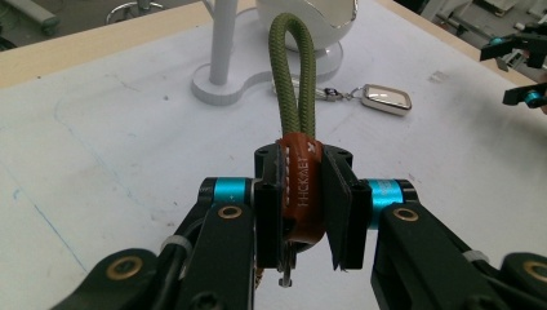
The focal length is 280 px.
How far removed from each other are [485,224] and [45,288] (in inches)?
15.47

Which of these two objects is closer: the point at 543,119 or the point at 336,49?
the point at 336,49

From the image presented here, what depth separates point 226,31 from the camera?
265 mm

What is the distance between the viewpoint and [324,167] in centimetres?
9.4

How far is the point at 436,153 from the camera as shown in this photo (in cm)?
34.7

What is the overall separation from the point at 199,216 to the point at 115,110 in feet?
0.798

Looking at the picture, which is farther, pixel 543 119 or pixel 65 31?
pixel 65 31

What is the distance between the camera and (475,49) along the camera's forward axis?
61.2 cm

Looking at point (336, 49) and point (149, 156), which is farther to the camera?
point (336, 49)

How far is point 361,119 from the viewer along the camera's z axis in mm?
351

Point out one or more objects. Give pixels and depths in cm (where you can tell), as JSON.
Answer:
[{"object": "upright post", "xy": [222, 44], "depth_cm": 27.4}, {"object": "brown leather band", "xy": [301, 187]}, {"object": "silver rectangular key fob", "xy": [386, 98], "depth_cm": 37.2}]

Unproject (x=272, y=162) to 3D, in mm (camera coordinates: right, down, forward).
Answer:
(0, 3, 91)

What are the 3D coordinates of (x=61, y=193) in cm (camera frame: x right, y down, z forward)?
(-16.4, 3.0, 21.6)

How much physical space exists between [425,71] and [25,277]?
555mm

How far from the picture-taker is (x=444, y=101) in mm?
427

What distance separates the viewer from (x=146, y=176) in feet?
0.787

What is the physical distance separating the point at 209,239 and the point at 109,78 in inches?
11.85

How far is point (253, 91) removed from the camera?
334 mm
